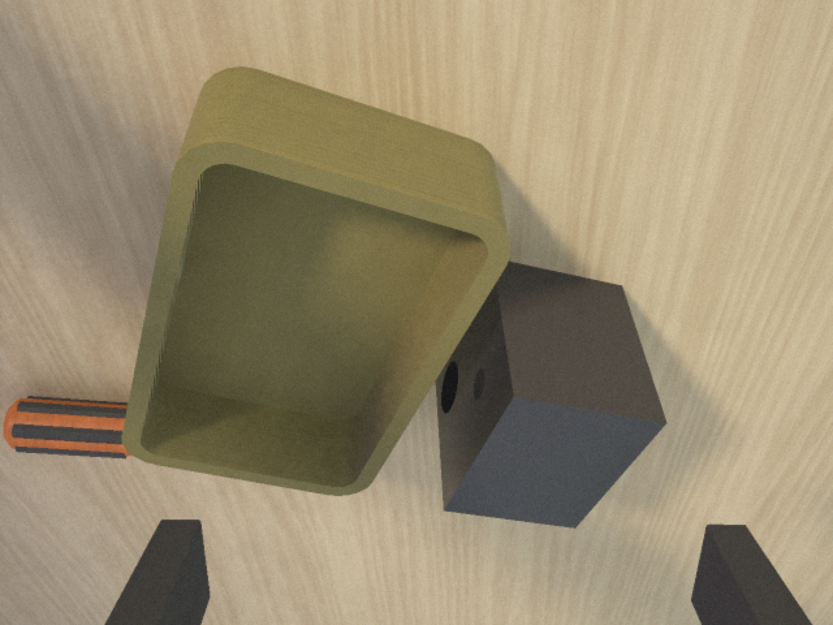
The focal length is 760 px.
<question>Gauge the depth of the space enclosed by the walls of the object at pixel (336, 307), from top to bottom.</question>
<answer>1.3 in</answer>
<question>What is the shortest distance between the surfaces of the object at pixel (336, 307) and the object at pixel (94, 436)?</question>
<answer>0.3 in</answer>
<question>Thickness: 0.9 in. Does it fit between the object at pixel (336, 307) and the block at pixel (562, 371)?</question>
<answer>no</answer>
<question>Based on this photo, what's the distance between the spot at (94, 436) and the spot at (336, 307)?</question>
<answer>4.7 in</answer>
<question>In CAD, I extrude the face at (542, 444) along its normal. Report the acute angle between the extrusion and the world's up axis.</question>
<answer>0 deg</answer>
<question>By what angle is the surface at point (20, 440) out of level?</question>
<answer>6 deg</answer>
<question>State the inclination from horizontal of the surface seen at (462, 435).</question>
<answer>90 deg</answer>
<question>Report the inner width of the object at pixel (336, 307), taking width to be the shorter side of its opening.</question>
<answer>3.3 in</answer>
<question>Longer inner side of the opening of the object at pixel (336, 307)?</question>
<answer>5.5 in</answer>
